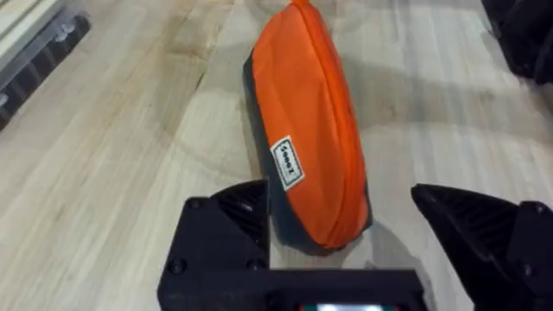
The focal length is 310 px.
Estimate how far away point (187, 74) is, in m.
0.333
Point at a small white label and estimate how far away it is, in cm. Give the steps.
Pixel: (290, 172)
Edge pixels: (279, 141), (295, 184)
Size in the image = √((295 − 279)² + (184 − 141)²) = 46 px
True size ≈ 3.4 cm
Distance = focal length × true size / size in the image = 310 × 3.4 / 46 = 22.9 cm
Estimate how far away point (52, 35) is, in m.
0.304
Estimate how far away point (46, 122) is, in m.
0.279
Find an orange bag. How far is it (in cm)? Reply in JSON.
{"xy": [302, 117], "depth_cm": 21.9}
